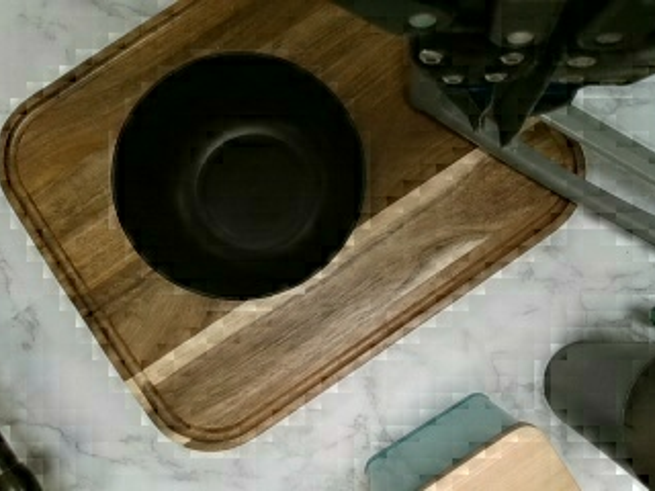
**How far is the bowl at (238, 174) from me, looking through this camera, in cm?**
approximately 49.2 cm

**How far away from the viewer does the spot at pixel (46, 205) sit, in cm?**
approximately 50.1 cm

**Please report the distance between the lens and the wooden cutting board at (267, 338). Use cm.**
approximately 48.7 cm

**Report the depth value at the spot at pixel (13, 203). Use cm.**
approximately 50.1 cm

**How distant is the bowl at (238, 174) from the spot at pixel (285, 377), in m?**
approximately 0.159 m

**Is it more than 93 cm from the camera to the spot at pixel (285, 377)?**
no

